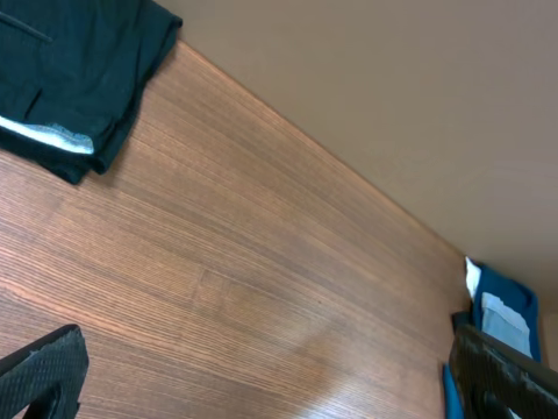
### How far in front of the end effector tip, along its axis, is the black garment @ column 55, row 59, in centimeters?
~32.1 cm

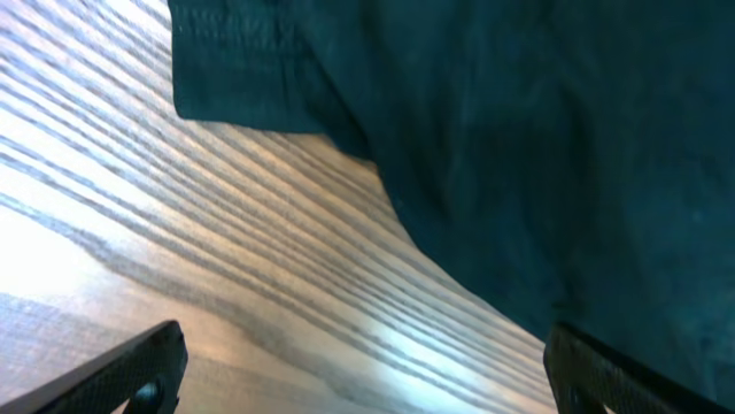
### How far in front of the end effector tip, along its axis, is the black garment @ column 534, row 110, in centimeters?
~12.4 cm

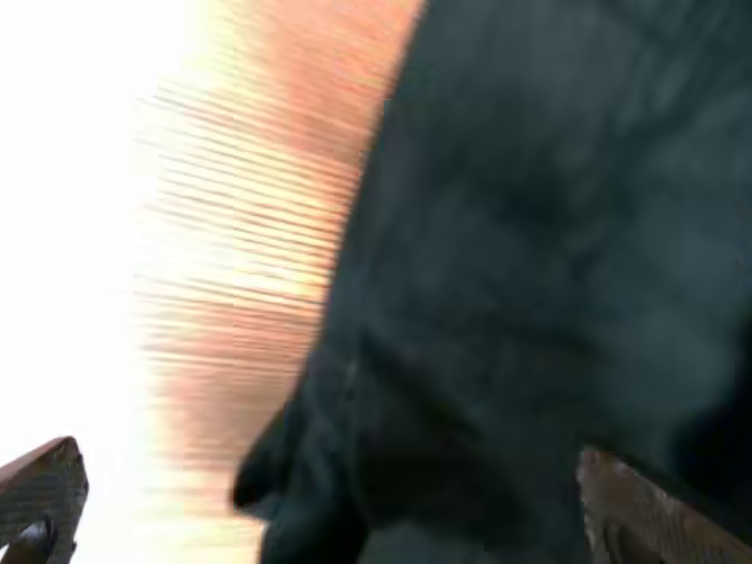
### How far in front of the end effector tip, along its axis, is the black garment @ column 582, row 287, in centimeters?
~9.7 cm

